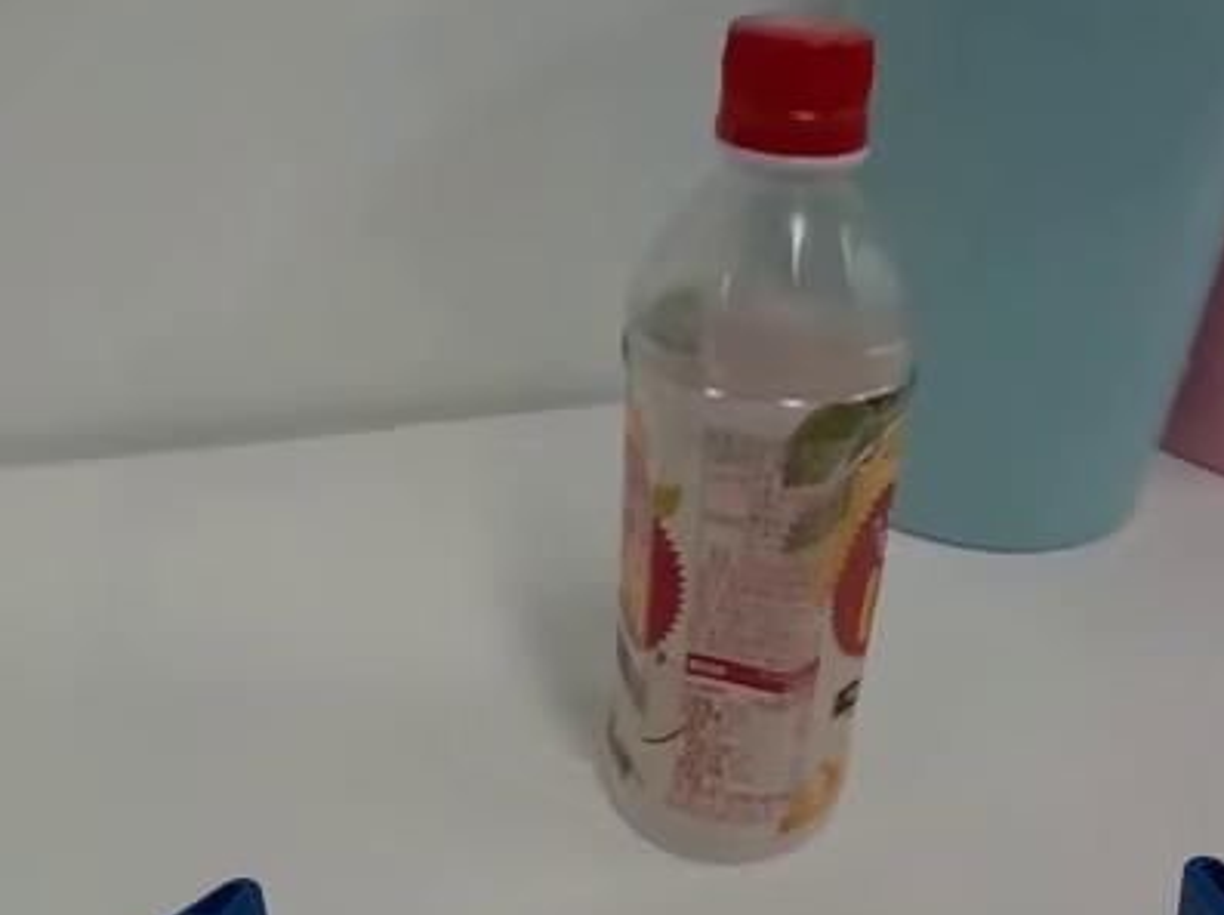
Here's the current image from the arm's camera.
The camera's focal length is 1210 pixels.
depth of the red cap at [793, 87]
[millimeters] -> About 237mm
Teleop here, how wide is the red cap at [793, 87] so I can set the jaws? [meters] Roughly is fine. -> About 0.03m
